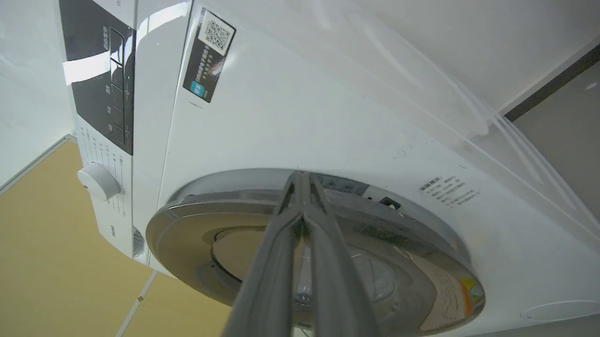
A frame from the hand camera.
Q1. Has the spot at (x=151, y=93) got more than 300 mm of space between it and the camera?
A1. No.

Q2. Determine whether the spot at (x=413, y=82) is located at a distance greater than 90 mm from the camera.
A2. Yes.

Q3. distance from camera to the spot at (x=444, y=130) in mm?
A3. 196

Q4. Quick sanity check: the spot at (x=547, y=241) more than 100 mm out from the camera?
A4. Yes.

Q5. How far away does the spot at (x=219, y=284) sit from the point where this was shot in mm?
A5. 445

